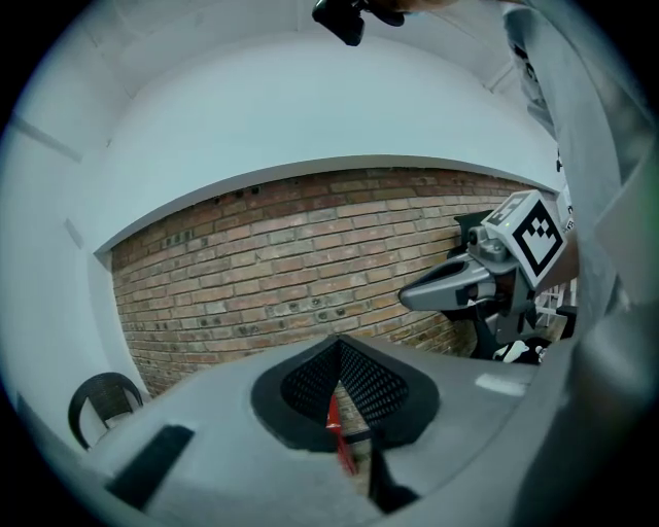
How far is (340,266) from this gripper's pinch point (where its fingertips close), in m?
0.529

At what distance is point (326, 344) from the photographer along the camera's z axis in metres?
0.095

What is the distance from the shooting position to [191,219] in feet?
1.897

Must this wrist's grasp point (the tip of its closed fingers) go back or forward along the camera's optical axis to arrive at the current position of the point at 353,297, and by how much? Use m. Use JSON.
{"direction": "forward", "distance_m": 0.527}

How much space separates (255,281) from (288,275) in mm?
143

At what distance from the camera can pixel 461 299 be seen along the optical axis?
0.428ft

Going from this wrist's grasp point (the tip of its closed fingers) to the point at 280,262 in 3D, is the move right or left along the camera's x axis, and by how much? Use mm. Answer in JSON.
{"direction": "left", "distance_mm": 219}

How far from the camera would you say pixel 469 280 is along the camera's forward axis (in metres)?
0.124

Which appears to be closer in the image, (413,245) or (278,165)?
(278,165)

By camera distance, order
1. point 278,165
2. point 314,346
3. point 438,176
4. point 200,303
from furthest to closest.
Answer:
point 438,176 → point 200,303 → point 278,165 → point 314,346

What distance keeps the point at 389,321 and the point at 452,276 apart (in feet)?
1.890

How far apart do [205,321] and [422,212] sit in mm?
1154

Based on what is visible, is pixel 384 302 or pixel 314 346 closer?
pixel 314 346

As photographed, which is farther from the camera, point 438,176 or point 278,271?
point 438,176

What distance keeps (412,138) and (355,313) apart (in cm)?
81.7

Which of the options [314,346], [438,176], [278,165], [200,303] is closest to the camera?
[314,346]

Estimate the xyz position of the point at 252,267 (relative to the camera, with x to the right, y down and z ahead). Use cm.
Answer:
(-33.0, 2.2, 60.3)

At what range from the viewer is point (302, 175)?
25.02 inches

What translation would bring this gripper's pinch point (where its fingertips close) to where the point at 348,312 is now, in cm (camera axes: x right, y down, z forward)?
(6.0, 16.0, 52.3)

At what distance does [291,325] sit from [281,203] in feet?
1.707

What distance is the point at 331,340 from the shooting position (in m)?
0.100

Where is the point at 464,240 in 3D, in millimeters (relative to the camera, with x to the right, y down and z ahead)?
(560, -91, 537)

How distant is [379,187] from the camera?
667 millimetres

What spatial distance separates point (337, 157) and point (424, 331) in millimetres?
864

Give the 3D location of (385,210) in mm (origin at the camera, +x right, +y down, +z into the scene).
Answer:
(241, -233, 666)

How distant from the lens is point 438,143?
21.82 inches

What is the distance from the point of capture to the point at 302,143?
49.2 cm
